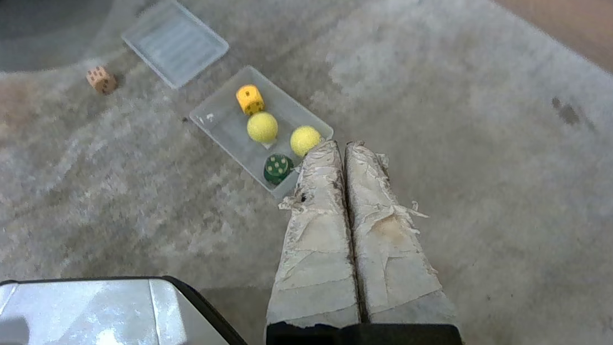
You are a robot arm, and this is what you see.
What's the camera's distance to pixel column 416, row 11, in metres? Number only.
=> 0.934
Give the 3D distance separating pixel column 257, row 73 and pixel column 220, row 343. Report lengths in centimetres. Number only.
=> 57.5
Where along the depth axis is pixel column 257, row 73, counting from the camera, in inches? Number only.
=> 31.9
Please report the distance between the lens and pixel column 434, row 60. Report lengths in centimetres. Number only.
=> 86.3
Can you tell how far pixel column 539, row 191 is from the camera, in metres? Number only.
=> 0.712
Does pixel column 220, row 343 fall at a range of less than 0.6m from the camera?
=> yes
